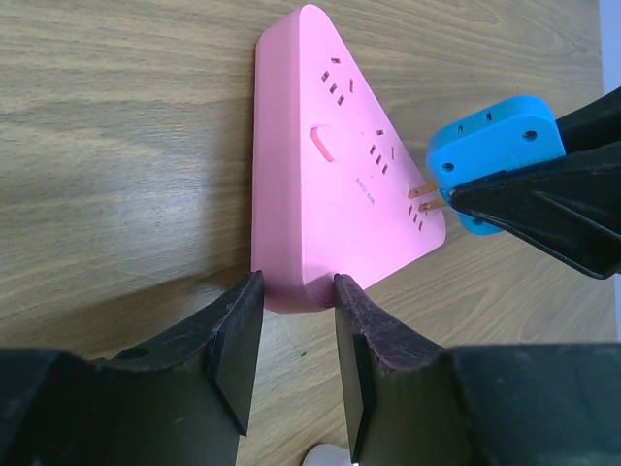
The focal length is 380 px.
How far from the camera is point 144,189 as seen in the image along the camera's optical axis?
150 millimetres

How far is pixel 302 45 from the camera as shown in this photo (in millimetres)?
158

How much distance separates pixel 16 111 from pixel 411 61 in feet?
0.764

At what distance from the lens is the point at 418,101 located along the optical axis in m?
0.269

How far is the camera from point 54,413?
0.122ft

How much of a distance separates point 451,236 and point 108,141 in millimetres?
244

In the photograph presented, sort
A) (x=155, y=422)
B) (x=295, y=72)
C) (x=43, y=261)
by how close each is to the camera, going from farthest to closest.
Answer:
(x=295, y=72)
(x=43, y=261)
(x=155, y=422)

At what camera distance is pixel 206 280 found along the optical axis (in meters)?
0.167

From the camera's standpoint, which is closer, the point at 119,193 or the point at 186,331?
the point at 186,331

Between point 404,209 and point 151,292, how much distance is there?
0.424 feet

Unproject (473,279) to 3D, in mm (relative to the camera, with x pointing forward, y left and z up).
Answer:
(318, -134, -34)

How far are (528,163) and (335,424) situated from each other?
0.170 meters

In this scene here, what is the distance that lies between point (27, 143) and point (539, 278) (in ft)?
1.485

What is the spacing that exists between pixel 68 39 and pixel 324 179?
0.105 meters

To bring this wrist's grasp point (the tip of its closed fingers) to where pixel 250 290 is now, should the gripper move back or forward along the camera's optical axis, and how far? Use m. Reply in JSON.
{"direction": "back", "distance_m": 0.023}

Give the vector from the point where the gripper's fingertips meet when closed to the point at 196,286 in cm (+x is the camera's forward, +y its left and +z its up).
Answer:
(1.5, 4.5, -0.5)

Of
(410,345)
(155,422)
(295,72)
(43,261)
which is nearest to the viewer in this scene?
(155,422)

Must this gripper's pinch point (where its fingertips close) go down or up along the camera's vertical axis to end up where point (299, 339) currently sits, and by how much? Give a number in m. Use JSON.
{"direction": "down", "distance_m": 0.037}

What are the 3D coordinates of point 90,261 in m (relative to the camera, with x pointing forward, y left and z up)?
(0.138, 0.082, -0.009)

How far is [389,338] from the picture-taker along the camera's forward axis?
0.083 meters

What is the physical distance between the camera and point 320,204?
0.151 metres

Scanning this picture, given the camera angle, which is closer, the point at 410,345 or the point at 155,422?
the point at 155,422

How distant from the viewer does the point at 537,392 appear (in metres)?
0.031

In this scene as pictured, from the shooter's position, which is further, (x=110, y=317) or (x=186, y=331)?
(x=110, y=317)

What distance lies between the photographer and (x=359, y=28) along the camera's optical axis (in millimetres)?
231

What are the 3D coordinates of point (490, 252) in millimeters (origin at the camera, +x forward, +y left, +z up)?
(339, -159, -13)

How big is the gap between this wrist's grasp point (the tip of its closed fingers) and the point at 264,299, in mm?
16
